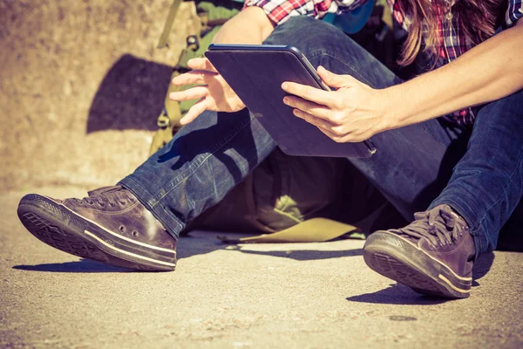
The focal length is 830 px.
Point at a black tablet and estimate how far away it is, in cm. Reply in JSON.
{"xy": [269, 95], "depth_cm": 125.7}
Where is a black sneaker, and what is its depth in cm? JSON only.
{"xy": [101, 228], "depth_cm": 128.7}
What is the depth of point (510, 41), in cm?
120.1
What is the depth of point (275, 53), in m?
1.16
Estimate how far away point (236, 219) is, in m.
1.74
